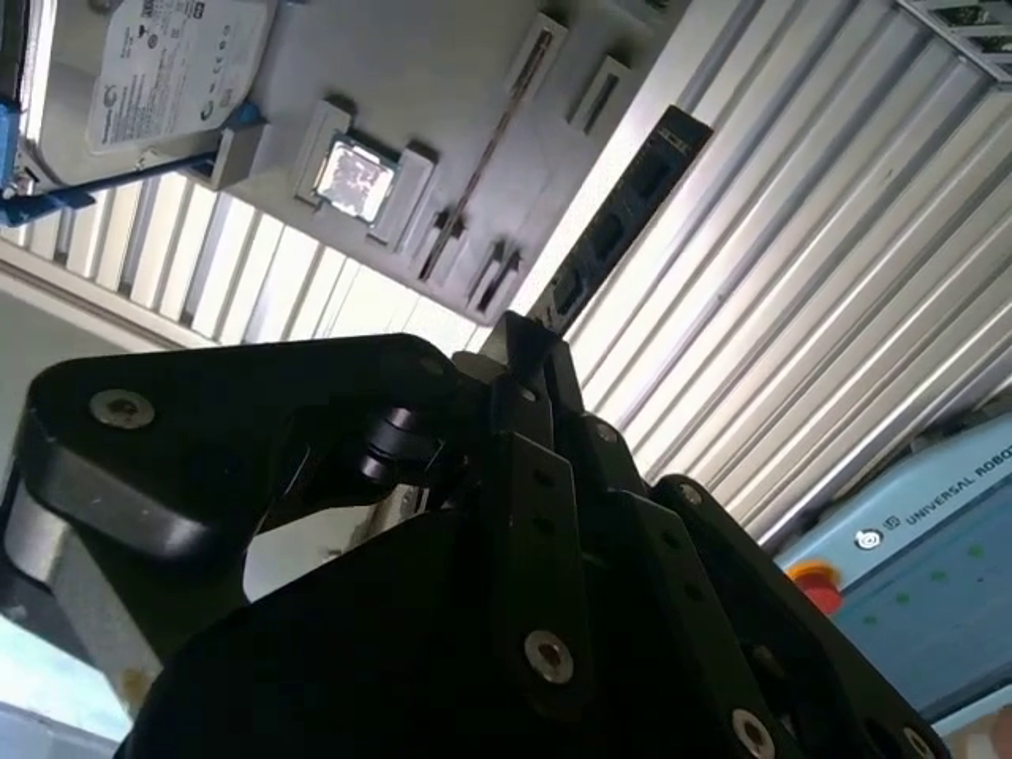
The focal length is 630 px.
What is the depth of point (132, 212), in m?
0.357
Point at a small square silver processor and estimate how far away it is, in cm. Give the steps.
Location: (356, 177)
Edge pixels: (324, 164), (386, 196)
Apparent span = sqrt((386 - 324)**2 + (196 - 164)**2) = 70 px
Physical span ~ 3.5 cm
Depth = focal length * physical span / apparent span = 630 * 3.5 / 70 = 31.5 cm
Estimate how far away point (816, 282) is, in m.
0.351
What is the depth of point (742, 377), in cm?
38.4
